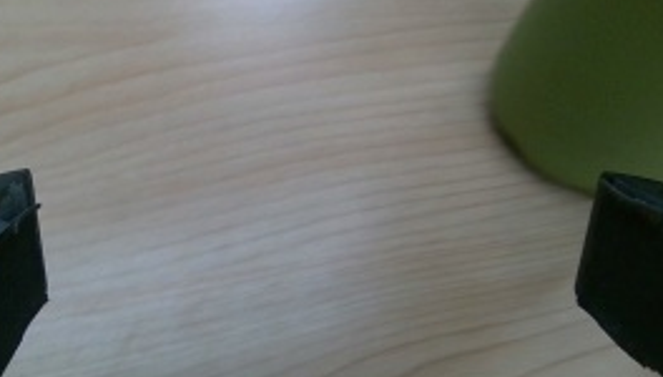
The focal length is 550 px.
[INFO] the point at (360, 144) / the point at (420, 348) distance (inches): 2.6
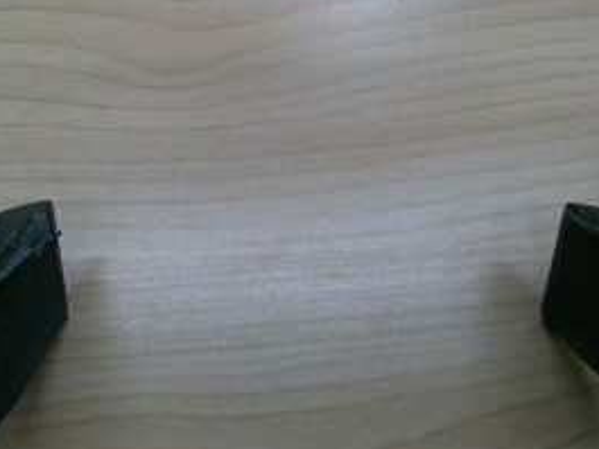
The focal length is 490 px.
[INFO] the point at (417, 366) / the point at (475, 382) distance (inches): 0.4
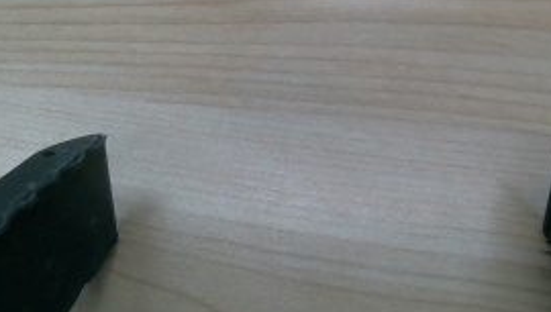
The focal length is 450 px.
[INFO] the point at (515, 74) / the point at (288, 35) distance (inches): 3.0
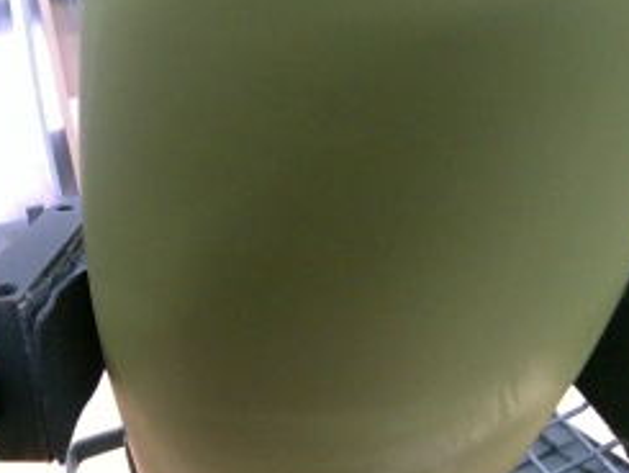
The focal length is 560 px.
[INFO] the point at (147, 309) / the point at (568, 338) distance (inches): 1.9
